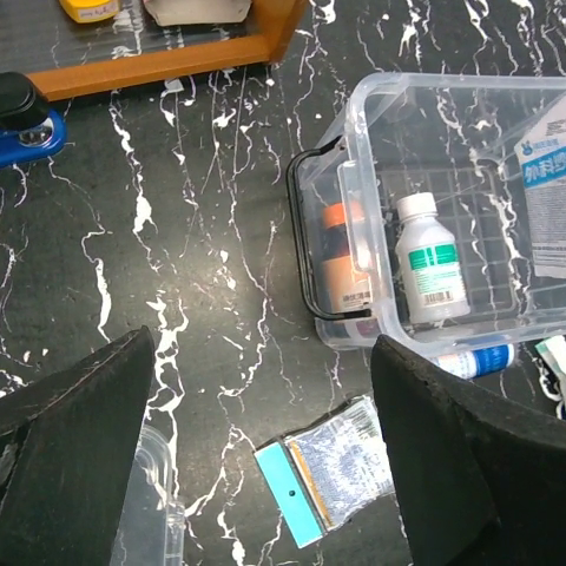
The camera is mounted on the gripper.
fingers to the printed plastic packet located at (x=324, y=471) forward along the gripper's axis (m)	0.033
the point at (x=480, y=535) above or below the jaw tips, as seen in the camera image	below
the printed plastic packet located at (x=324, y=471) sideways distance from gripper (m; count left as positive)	-0.045
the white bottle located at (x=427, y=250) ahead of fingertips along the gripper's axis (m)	0.163
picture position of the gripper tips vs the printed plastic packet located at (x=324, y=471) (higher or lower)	higher
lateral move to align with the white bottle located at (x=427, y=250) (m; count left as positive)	-0.122
